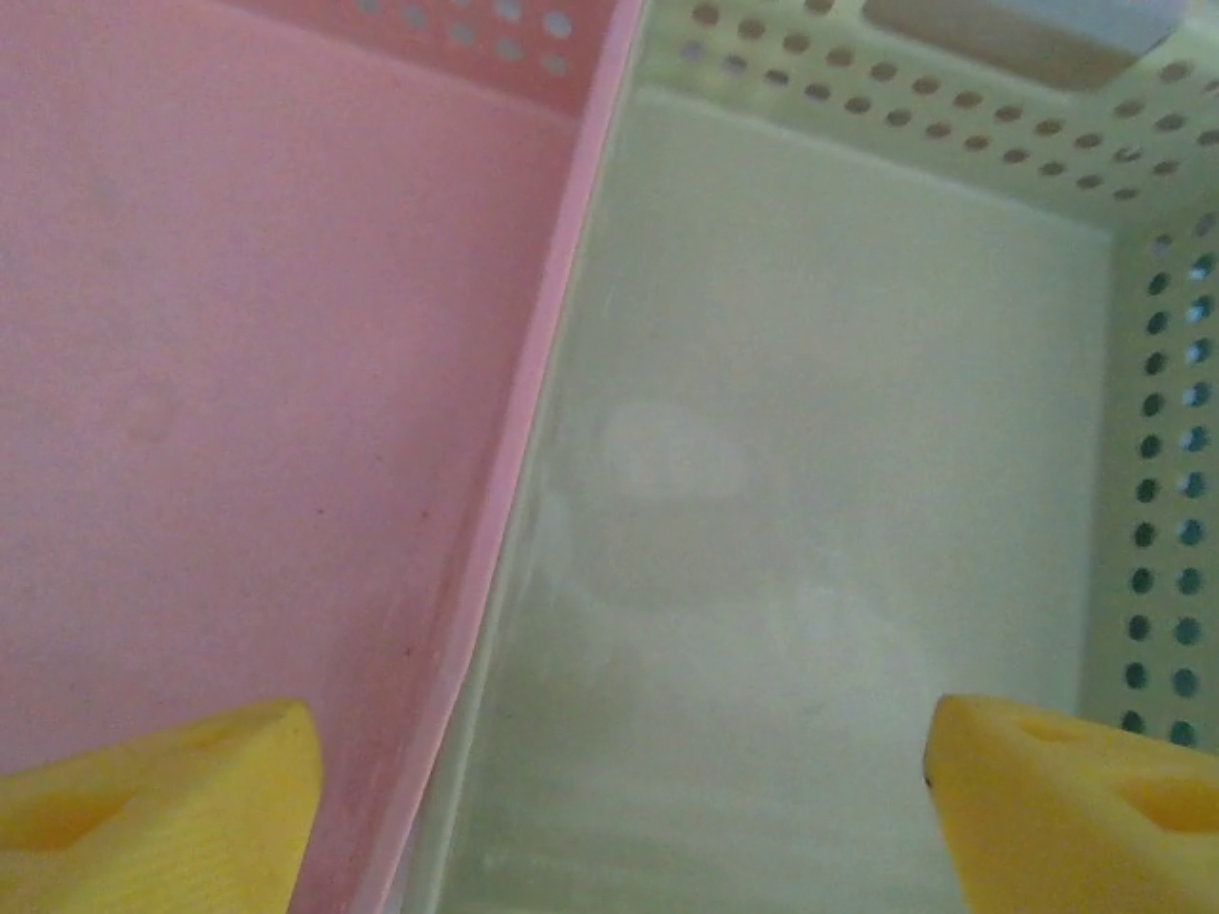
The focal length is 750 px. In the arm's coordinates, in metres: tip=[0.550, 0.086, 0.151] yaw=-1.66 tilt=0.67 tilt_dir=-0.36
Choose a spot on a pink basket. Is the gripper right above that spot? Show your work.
Pink basket: pixel (290, 218)
Spot straight below the gripper: (528, 660)
Offset right in the image ≈ -0.074 m
Offset up in the image ≈ 0.133 m
Image right, in the arm's axes = (cos(yaw), sin(yaw)) = (cos(-1.66), sin(-1.66)) = (-0.089, -0.996)
Image up, in the arm's axes = (-sin(yaw), cos(yaw)) = (0.996, -0.089)
Move = offset right · image right + offset up · image up = -0.074 · (-0.089, -0.996) + 0.133 · (0.996, -0.089) = (0.139, 0.062) m
New position = tip + move = (0.550, 0.086) + (0.139, 0.062) = (0.689, 0.148) m
Distance to move = √(0.139² + 0.062²) = 0.152 m
Lined up (within 0.02 m)? 0.152 ≥ 0.02, so no
